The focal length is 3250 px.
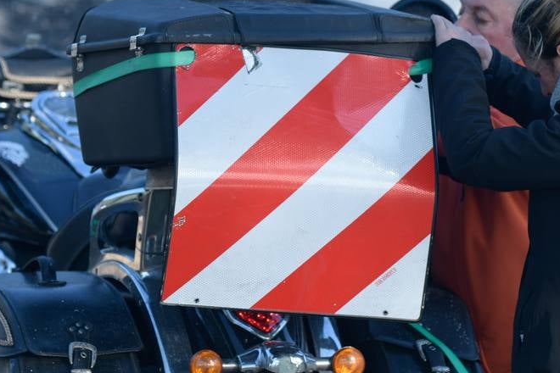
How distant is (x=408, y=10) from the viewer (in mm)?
7302

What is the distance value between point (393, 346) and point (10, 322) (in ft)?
2.47

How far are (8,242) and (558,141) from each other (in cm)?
262

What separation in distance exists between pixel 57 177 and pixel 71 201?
4.4 inches

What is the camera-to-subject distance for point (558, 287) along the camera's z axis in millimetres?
5917

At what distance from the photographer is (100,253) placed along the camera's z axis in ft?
22.8

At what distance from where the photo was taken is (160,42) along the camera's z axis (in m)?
5.80

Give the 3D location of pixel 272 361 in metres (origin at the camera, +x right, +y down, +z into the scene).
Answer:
(-0.01, 0.32, 5.94)

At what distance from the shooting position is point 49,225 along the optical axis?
771cm

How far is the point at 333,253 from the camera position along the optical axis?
19.5 feet

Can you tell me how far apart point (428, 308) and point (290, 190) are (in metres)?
0.79

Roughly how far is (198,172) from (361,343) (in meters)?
0.73

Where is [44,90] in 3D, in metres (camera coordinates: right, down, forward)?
(-0.62, -0.26, 8.64)

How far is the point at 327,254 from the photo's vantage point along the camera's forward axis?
19.5ft

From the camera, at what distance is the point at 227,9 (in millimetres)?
6004

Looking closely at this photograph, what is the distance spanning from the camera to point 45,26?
9.56 meters

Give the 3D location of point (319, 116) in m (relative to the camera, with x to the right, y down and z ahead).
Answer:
(0.07, -0.13, 5.94)

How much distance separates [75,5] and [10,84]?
1094 millimetres
